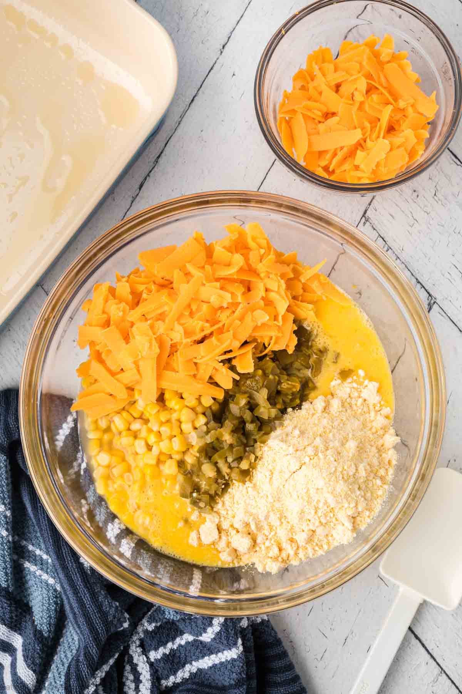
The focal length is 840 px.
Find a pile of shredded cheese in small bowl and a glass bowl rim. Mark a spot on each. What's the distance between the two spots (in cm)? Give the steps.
Pile of shredded cheese in small bowl: at (357, 113), depth ≈ 48.6 cm
Glass bowl rim: at (54, 319), depth ≈ 49.8 cm
Difference across the image ≈ 21.4 cm
Depth difference = 49.8 - 48.6 = 1.2 cm
Distance = sqrt(difference across the image^2 + depth difference^2) = sqrt(21.4^2 + 1.2^2) = 21.4 cm
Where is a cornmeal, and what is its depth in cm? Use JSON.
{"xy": [311, 482], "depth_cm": 45.2}
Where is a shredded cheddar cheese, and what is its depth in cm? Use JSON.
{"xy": [194, 317], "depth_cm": 45.5}
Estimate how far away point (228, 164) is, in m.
0.529
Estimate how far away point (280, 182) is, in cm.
52.8
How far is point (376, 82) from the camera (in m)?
0.491
